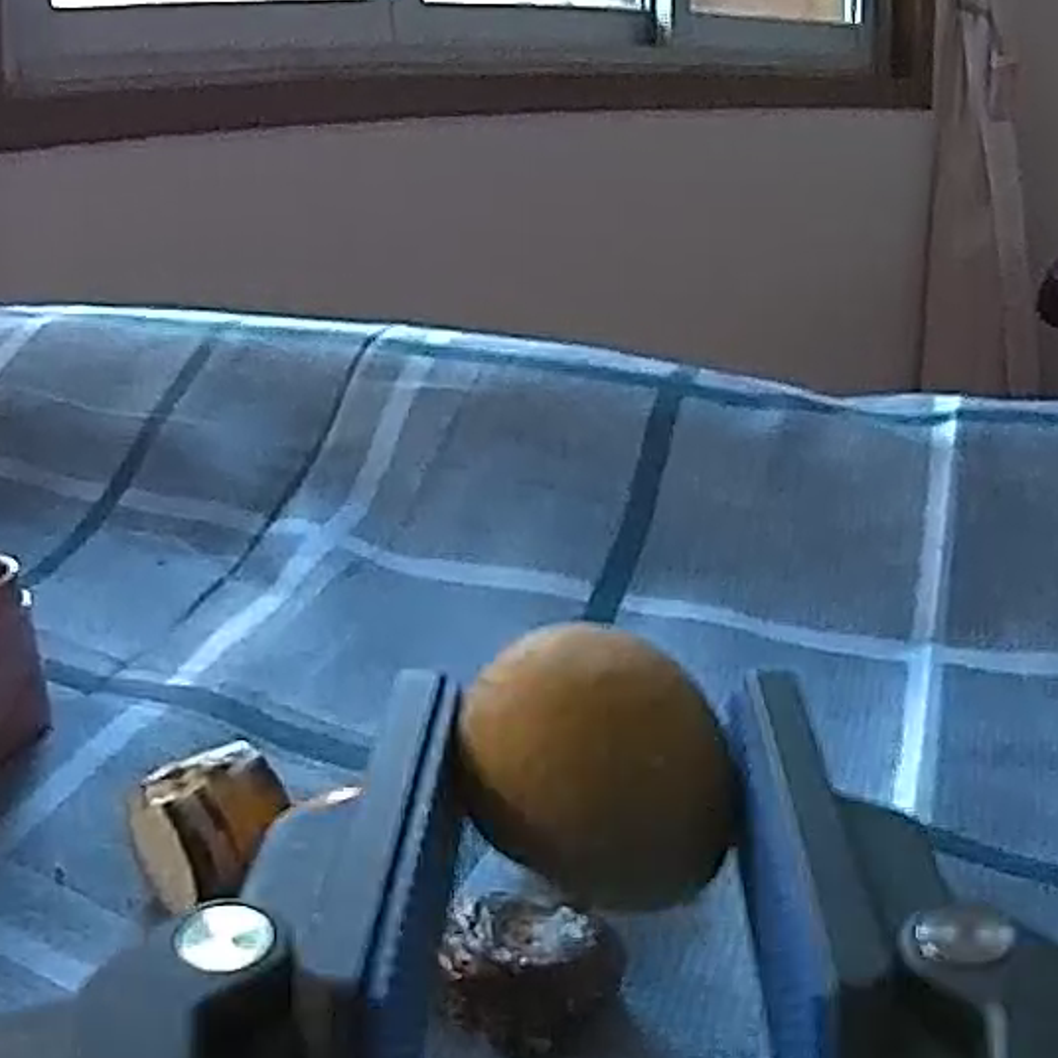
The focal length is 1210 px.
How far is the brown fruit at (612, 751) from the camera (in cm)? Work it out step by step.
True size ~ 2.3 cm
Endpoints: (530, 869), (674, 662)
Size in pixels = sqrt((674 - 530)**2 + (869 - 662)**2) = 252 px
Distance from the camera = focal length * true size / size in pixels = 1210 * 2.3 / 252 = 11.0 cm
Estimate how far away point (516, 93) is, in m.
1.679
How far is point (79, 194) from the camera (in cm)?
127.5
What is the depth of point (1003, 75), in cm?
237.1
